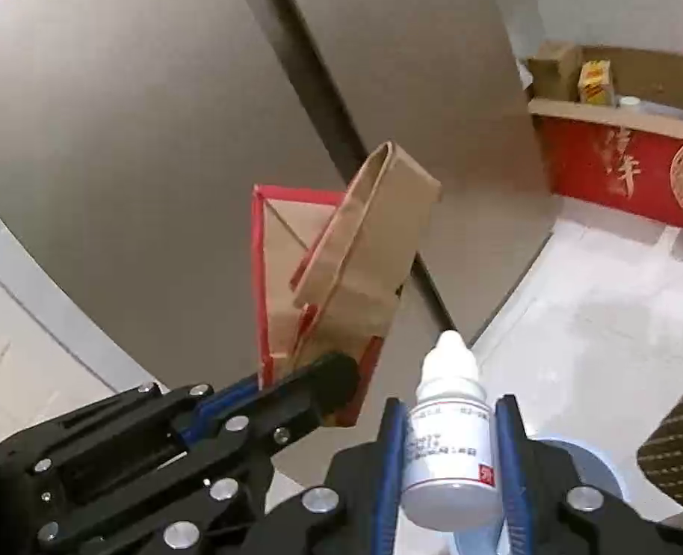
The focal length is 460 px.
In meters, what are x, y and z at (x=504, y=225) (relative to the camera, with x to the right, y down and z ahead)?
(0.360, -0.119, 0.973)

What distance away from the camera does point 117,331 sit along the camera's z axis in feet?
1.81

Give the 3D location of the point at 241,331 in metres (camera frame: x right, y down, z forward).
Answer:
(-0.149, 0.078, 0.665)

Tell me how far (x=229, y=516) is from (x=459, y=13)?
33.47 inches

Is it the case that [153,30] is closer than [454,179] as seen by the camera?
Yes

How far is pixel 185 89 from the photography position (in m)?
0.51

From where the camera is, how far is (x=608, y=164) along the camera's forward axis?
0.99m

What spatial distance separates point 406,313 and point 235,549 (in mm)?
798

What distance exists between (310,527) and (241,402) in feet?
0.20

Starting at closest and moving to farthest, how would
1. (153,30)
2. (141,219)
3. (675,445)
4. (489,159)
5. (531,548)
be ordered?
1. (531,548)
2. (675,445)
3. (153,30)
4. (141,219)
5. (489,159)

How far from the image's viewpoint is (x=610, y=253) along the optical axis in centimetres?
99.7

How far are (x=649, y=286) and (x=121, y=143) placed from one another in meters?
1.06

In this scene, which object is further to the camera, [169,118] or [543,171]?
[543,171]

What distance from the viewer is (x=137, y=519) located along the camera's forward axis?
3.35 inches

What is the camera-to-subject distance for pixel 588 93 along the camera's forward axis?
0.91 metres

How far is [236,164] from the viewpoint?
0.58m

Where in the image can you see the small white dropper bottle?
(448, 446)

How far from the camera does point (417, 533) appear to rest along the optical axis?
79.1cm
